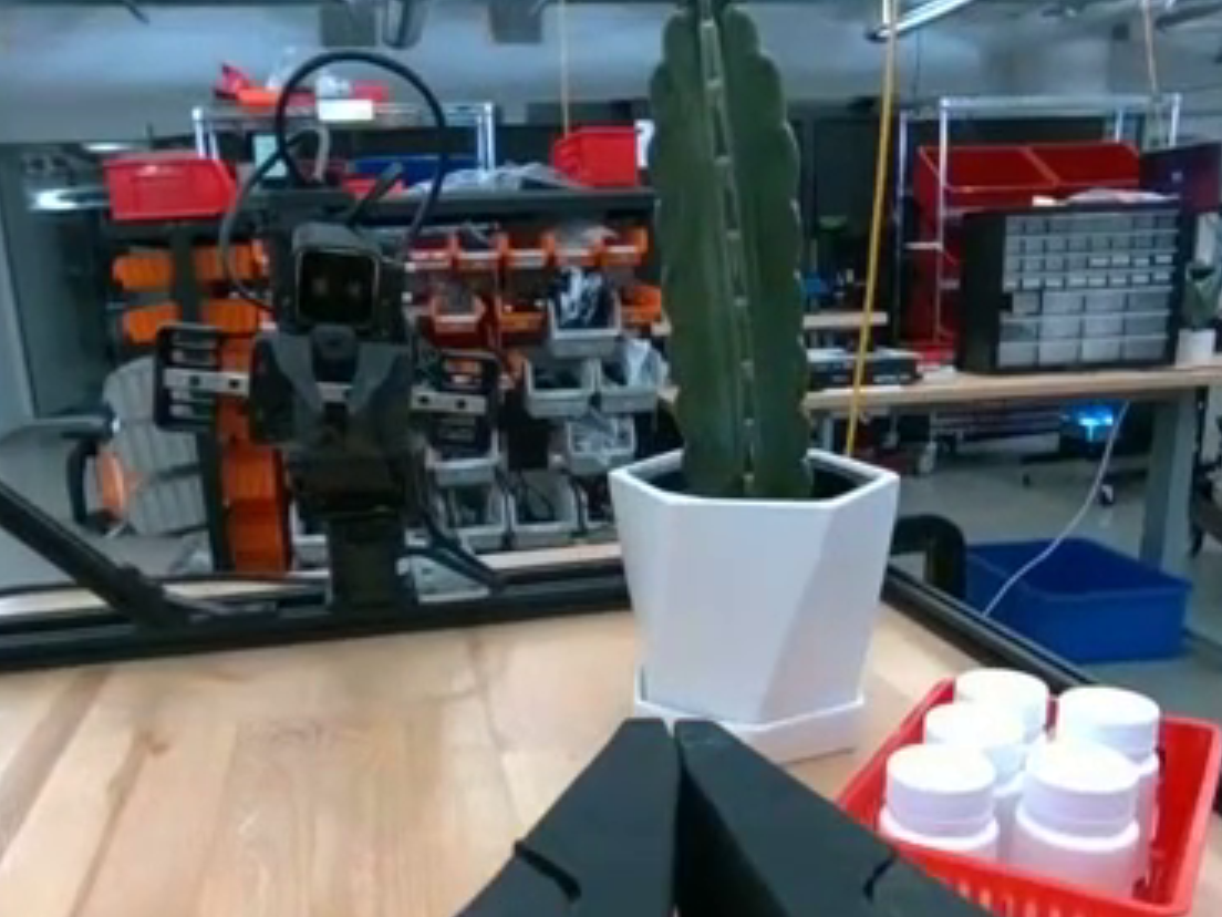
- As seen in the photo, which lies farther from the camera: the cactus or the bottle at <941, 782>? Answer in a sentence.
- Of the pair the cactus and the bottle at <941, 782>, the one farther out is the cactus.
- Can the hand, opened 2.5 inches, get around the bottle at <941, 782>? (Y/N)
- Y.
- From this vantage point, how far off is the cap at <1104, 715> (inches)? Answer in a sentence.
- From the lens, the cap at <1104, 715> is about 16 inches away.
